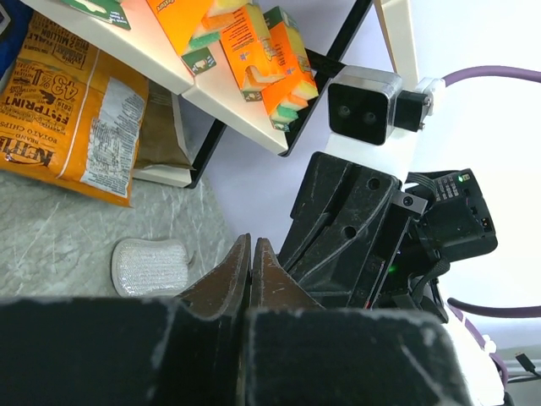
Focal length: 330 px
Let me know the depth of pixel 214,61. about 37.2 cm
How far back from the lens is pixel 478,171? about 61.6 cm
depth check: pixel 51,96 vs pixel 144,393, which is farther pixel 51,96
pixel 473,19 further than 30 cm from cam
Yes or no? yes
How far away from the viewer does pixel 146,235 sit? about 53.0 cm
